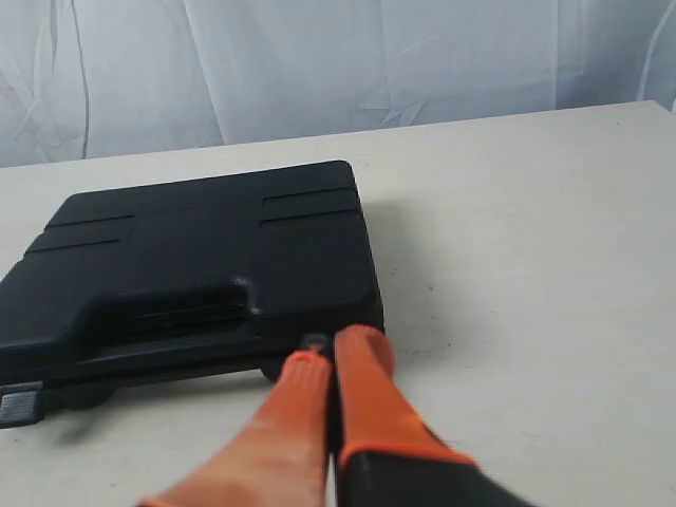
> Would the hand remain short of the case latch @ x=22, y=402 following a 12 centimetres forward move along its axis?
Yes
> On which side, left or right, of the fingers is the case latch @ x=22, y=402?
Left, judging by the image.
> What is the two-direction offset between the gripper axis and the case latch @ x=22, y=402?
Move the gripper 19.4 centimetres left and 14.3 centimetres down.
